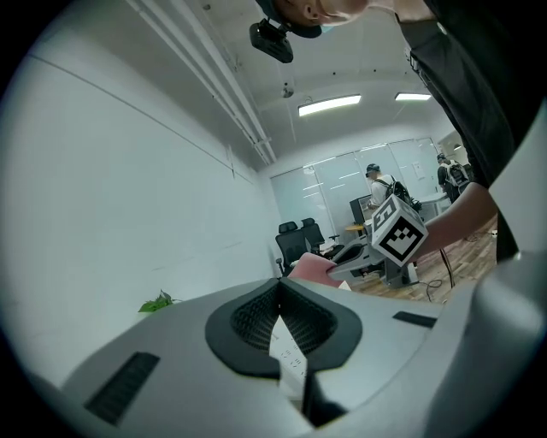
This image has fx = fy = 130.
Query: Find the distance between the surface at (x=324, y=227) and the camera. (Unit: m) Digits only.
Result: 2.85
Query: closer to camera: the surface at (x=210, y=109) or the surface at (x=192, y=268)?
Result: surface at (x=192, y=268)
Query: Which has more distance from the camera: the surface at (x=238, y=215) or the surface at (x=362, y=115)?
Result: surface at (x=362, y=115)
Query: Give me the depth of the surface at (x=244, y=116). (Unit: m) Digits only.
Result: 1.53
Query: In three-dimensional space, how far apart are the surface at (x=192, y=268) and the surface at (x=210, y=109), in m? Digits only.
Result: 2.21
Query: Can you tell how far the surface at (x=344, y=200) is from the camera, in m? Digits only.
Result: 2.76
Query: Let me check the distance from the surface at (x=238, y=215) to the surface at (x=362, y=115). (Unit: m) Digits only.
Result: 4.09
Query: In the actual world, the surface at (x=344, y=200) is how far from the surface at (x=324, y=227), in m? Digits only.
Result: 0.79
